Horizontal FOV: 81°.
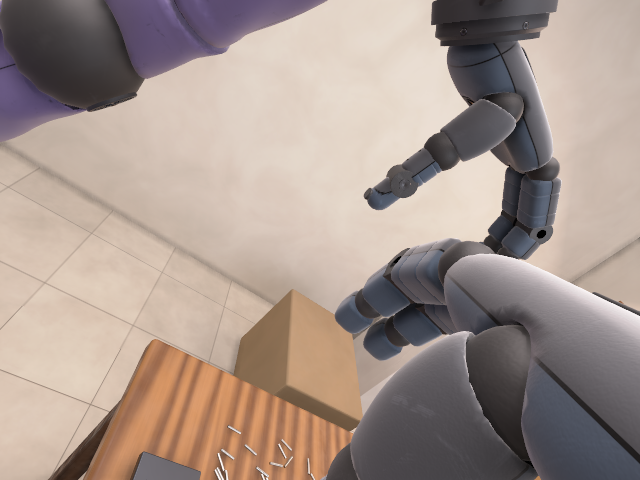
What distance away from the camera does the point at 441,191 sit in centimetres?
211.0

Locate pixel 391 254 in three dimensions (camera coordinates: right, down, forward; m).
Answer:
(0.447, 0.091, 2.334)

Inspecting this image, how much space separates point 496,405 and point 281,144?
1.966m

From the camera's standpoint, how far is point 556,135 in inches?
76.91

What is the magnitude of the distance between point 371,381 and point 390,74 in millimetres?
1705

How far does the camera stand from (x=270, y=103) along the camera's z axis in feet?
6.009

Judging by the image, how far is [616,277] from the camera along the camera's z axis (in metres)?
2.286

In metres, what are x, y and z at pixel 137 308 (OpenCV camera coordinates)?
(-0.878, 0.329, 1.795)

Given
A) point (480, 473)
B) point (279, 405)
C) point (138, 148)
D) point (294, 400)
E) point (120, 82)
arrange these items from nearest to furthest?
point (480, 473) → point (120, 82) → point (279, 405) → point (294, 400) → point (138, 148)

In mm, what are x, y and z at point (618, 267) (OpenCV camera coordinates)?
(1847, 170, 2309)

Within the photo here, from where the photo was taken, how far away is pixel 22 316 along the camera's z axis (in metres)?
1.427

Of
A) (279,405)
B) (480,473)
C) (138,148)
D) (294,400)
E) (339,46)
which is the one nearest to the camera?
(480,473)

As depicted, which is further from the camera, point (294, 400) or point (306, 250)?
point (306, 250)

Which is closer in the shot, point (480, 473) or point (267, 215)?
point (480, 473)

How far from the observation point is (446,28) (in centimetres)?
21.0

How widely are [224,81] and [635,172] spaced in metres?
2.263

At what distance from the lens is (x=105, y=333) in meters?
1.603

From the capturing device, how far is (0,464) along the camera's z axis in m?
1.111

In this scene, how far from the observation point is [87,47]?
244 mm

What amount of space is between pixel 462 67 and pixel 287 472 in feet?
3.074

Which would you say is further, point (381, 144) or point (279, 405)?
point (381, 144)

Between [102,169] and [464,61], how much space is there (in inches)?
86.01

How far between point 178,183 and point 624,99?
2.336 m
